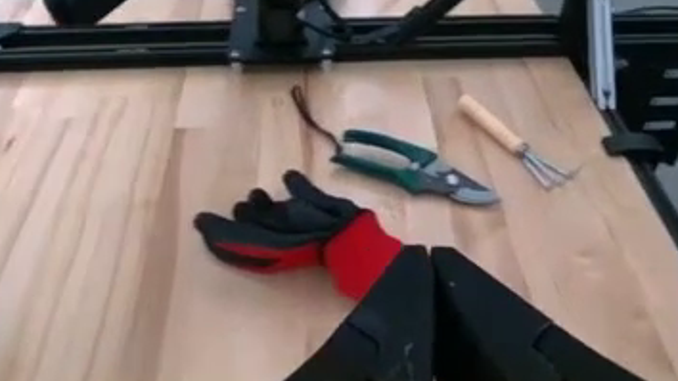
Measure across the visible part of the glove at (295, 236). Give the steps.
Real size ≈ 7.8 cm
Edges: (277, 271), (321, 190)
Apparent size = √((321 - 277)² + (271 - 190)²) = 92 px
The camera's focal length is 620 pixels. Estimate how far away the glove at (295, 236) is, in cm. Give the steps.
Depth = focal length × real size / apparent size = 620 × 7.8 / 92 = 52.6 cm
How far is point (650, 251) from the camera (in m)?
0.56
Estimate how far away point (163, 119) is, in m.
0.67
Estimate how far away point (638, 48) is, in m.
0.79
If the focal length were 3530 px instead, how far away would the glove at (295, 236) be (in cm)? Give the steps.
Depth = focal length × real size / apparent size = 3530 × 7.8 / 92 = 299.3 cm
